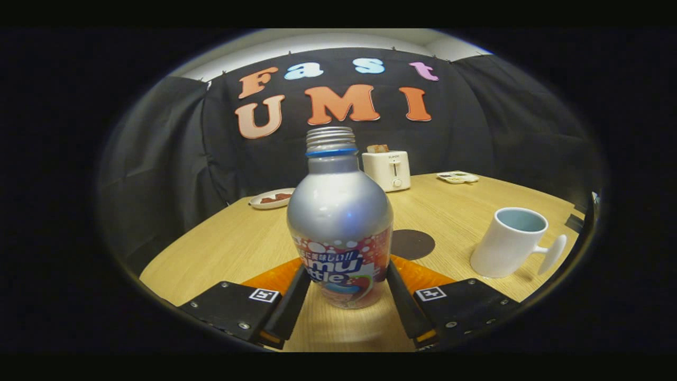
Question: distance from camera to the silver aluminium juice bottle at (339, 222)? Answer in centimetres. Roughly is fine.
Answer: 8 cm.

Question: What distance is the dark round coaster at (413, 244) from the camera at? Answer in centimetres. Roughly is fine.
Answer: 22 cm.

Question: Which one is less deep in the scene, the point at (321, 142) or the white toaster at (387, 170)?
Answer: The point at (321, 142).

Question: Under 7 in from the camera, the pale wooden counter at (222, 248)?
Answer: Nope.

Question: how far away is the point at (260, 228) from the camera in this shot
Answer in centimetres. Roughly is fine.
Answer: 32 cm.

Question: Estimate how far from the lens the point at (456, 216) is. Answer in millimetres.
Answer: 278 mm.

